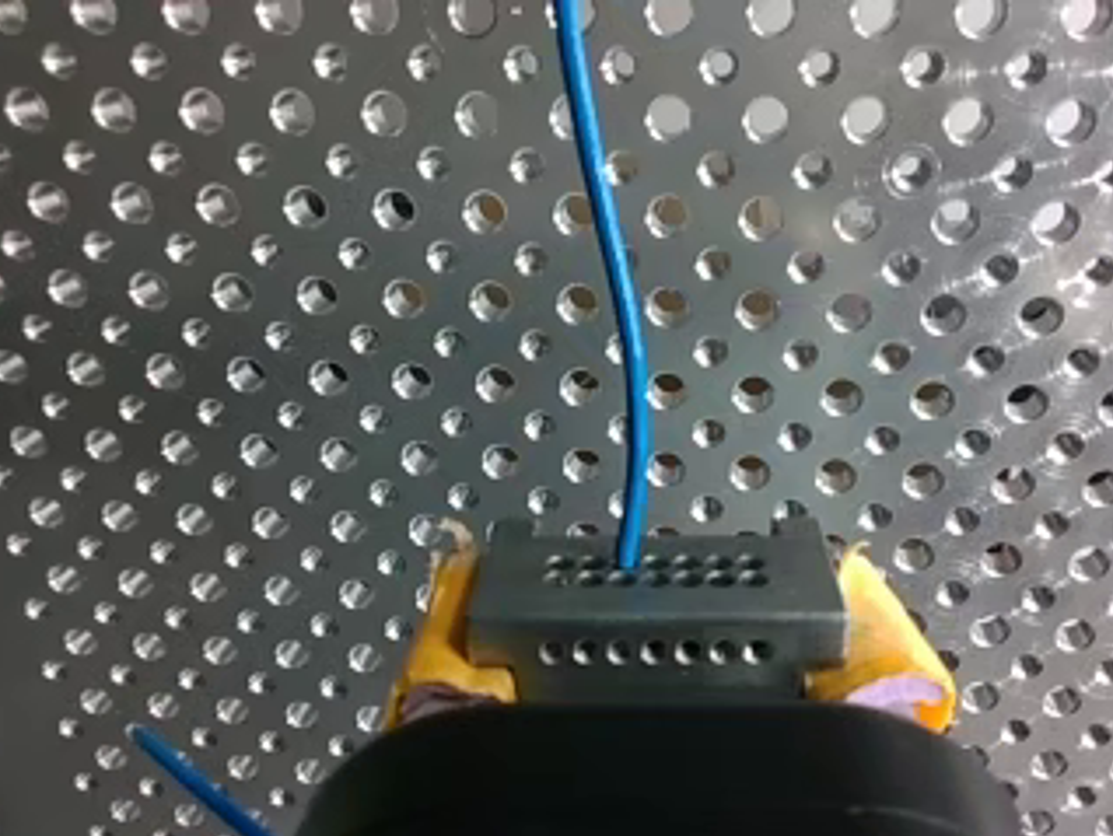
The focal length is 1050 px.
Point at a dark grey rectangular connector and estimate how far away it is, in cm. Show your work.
Location: (708, 627)
Opposite edges: (470, 613), (841, 609)
Span in pixels = √((841 − 470)² + (613 − 609)²) = 371 px
True span ≈ 4.0 cm
Depth = focal length × true span / span in pixels = 1050 × 4.0 / 371 = 11.3 cm
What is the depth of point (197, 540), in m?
0.273
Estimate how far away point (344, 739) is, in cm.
30.0
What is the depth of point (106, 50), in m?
0.223
